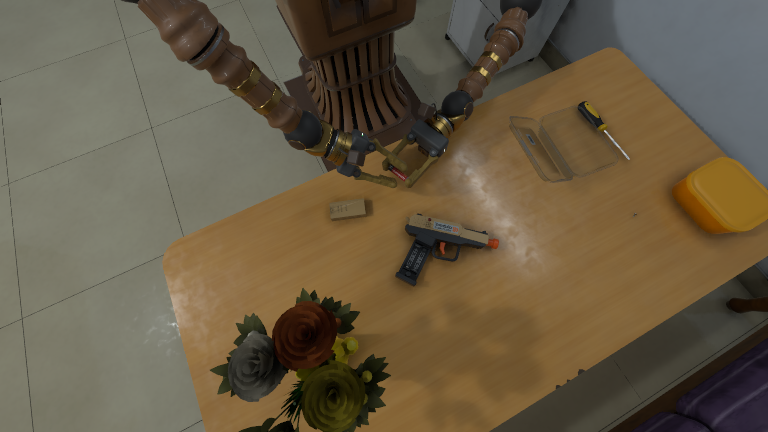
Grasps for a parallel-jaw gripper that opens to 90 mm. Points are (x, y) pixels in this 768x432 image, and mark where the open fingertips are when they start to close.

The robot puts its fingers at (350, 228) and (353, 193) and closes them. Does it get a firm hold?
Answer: Yes

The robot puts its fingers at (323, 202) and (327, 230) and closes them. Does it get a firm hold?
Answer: No

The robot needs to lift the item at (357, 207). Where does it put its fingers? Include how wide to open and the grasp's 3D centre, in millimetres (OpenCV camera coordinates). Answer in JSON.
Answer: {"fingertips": [[347, 198], [349, 223]], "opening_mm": 62, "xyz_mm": [-84, -12, 701]}

